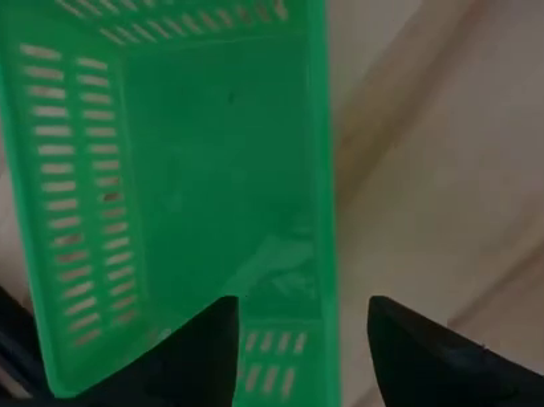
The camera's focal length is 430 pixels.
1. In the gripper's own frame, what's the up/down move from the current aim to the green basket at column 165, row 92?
0.05 m up
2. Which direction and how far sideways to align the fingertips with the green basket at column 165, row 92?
0.06 m left
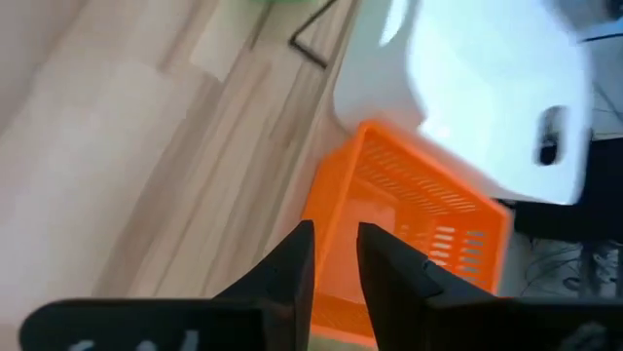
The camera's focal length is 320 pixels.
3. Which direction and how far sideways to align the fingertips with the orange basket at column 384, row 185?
0.05 m right
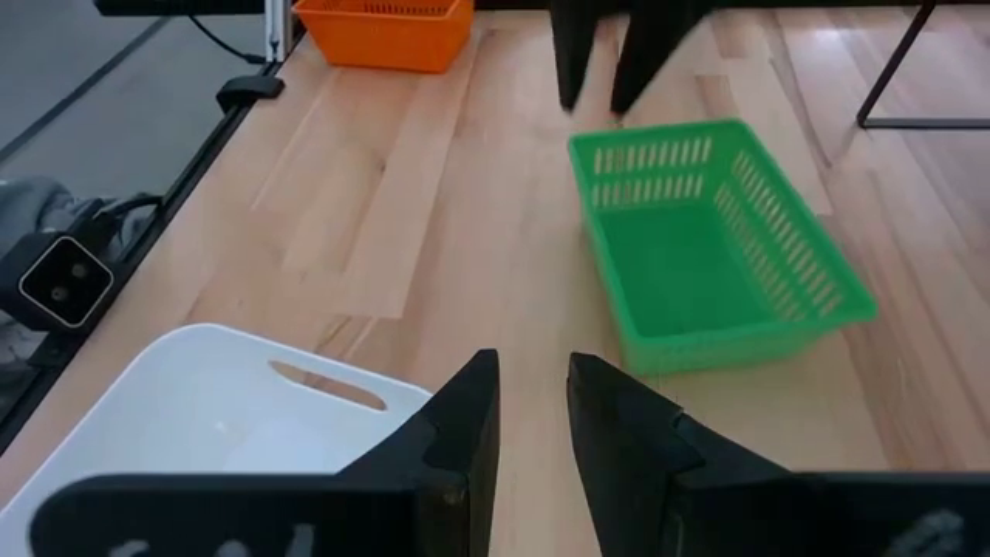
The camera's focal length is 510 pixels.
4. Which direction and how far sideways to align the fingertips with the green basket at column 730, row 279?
0.13 m right
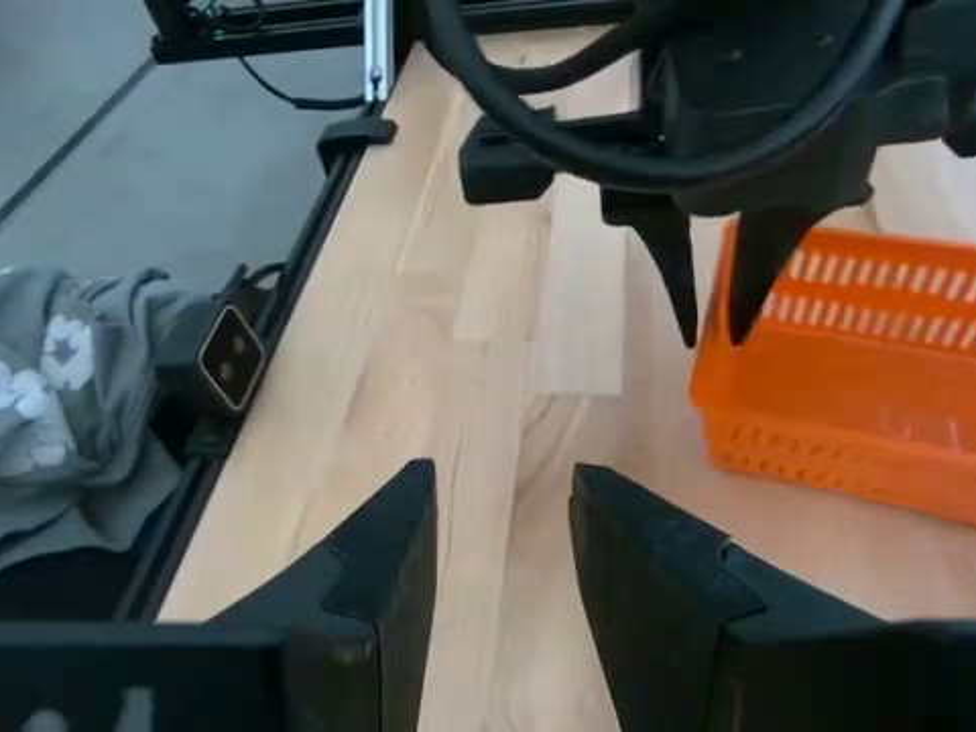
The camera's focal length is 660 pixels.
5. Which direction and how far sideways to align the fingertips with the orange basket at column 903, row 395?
0.19 m right
